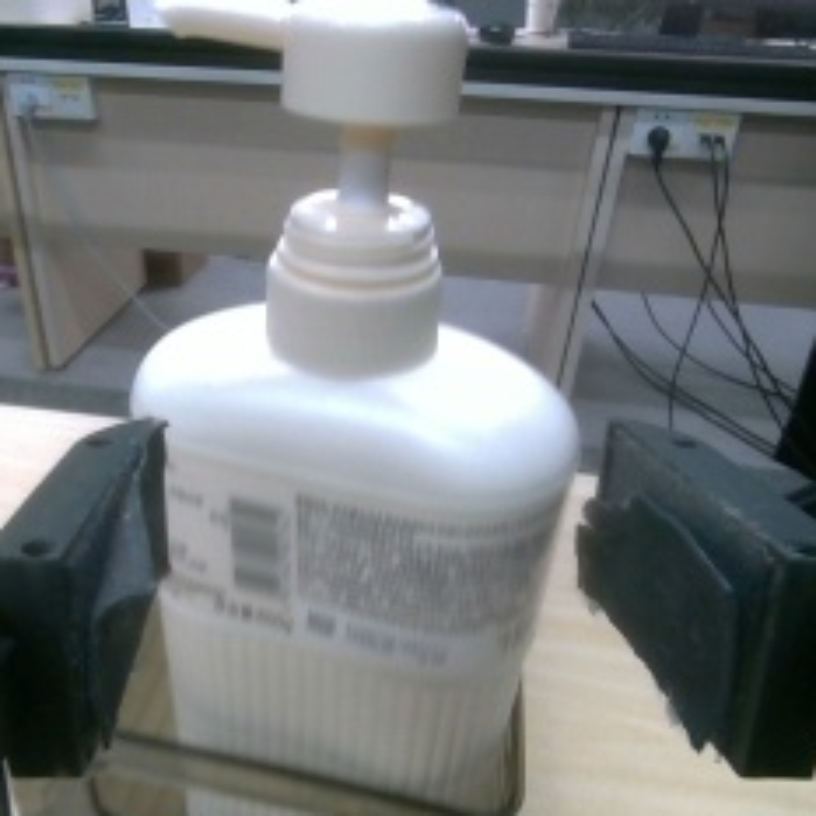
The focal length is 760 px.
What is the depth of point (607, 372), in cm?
185.3
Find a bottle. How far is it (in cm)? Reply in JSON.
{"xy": [376, 443], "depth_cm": 15.0}
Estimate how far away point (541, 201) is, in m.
1.467
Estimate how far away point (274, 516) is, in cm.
16.3
